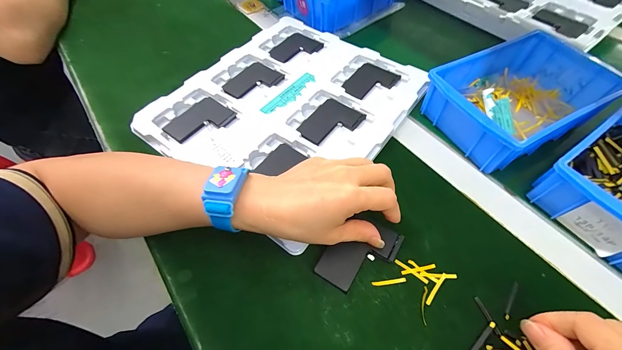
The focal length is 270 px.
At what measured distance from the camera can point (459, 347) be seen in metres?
0.23

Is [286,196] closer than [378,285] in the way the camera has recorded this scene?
Yes

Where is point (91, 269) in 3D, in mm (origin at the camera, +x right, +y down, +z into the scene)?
(-810, 349, 1009)

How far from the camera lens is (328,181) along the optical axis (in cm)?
22.6

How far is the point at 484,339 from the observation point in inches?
9.00

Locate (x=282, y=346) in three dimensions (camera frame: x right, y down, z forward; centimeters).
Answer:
(-2.4, 14.3, 22.8)

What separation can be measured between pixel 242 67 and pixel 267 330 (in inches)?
14.20

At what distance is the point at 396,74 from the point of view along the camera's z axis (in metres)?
0.41

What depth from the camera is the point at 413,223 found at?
283 millimetres

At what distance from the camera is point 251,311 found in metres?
0.24

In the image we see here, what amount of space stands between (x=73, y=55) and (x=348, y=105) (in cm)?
51.7

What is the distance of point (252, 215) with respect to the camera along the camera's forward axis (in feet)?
0.72

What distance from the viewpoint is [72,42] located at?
0.48 meters

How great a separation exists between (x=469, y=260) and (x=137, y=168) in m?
0.33

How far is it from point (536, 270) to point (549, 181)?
0.287ft

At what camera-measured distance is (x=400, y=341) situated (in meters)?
0.23

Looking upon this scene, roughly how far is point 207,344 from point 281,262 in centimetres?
8.9

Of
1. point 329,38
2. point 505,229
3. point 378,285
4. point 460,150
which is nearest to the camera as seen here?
point 378,285

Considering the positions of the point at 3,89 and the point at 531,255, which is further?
the point at 3,89

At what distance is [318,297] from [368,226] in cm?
7.9

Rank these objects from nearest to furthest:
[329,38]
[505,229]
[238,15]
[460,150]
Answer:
[505,229]
[460,150]
[329,38]
[238,15]

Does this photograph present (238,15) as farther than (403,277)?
Yes

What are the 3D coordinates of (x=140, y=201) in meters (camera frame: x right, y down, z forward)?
(-0.146, 0.022, 0.233)
